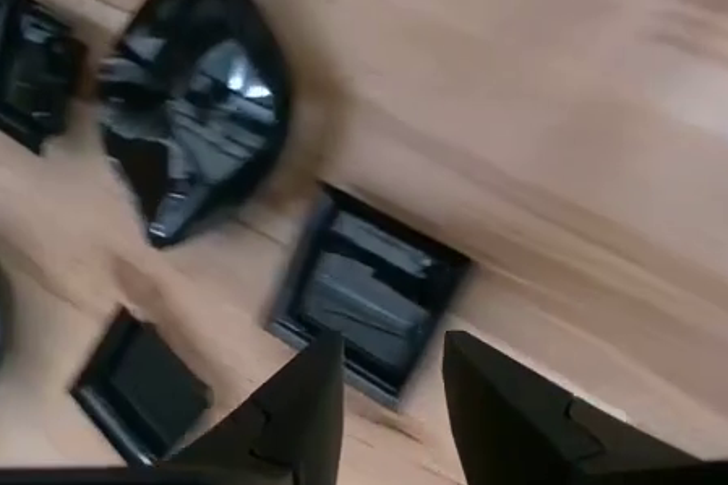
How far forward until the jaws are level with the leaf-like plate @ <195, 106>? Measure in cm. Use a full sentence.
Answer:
Along the gripper's pointing direction, the leaf-like plate @ <195, 106> lies ahead of the fingertips by 9.9 centimetres.
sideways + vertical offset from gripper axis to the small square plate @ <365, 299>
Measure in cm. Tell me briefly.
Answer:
It's 0.5 centimetres to the left and 2.3 centimetres down.
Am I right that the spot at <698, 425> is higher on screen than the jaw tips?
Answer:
No.
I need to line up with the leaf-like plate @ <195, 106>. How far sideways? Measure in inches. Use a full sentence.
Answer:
Lining my fingers up with the leaf-like plate @ <195, 106> takes a sideways move of 2.6 inches to the left.
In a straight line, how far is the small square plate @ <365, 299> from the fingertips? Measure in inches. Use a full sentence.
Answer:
Right now, the small square plate @ <365, 299> is 3.1 inches from the gripper tips.
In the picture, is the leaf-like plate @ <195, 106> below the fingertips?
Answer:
No.
